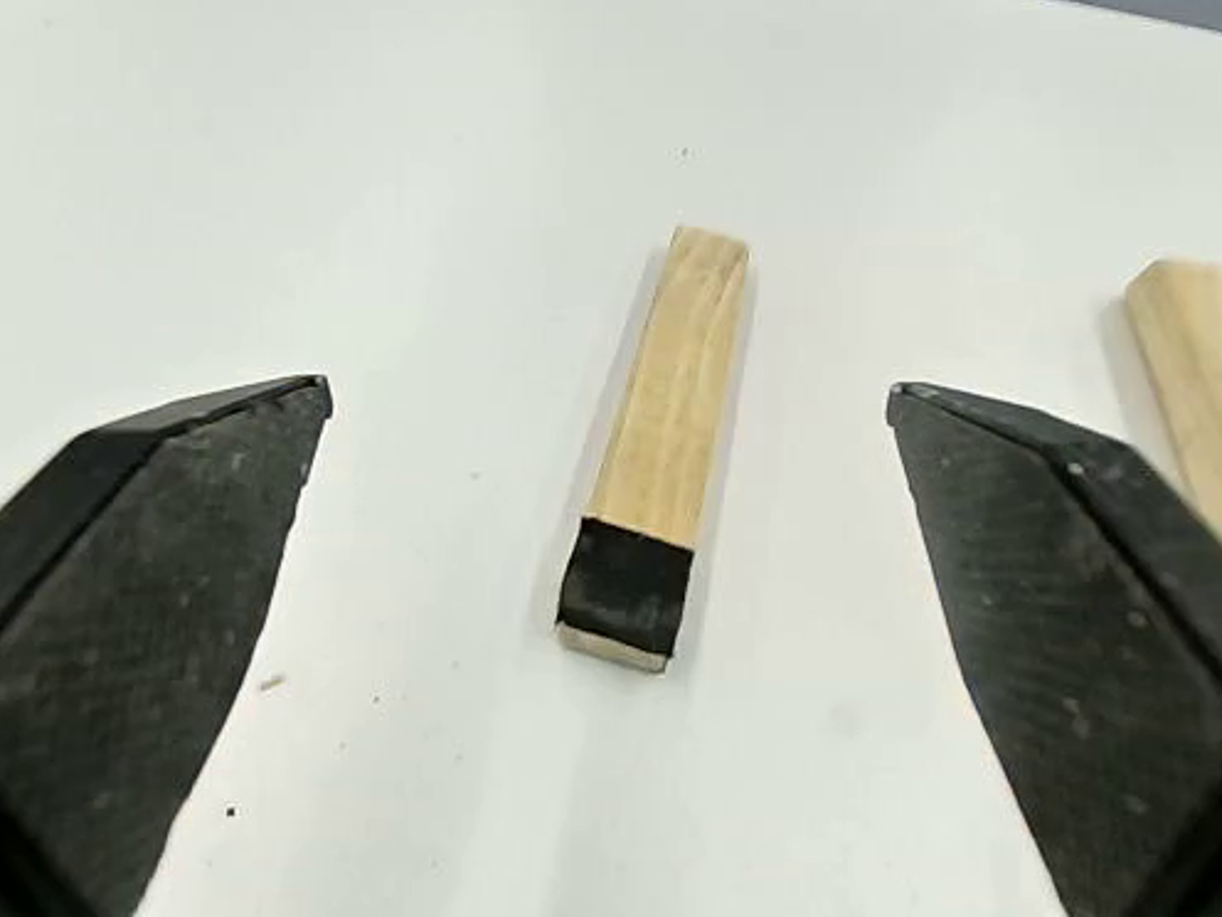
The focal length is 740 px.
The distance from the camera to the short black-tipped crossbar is 0.17 meters.
